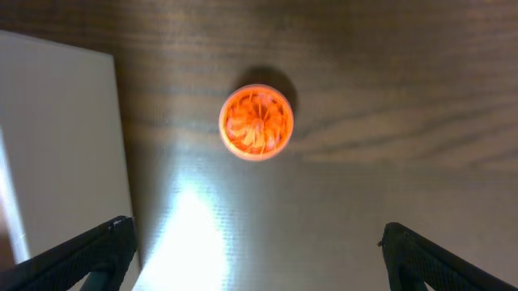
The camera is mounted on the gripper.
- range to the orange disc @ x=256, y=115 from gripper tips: 102 mm
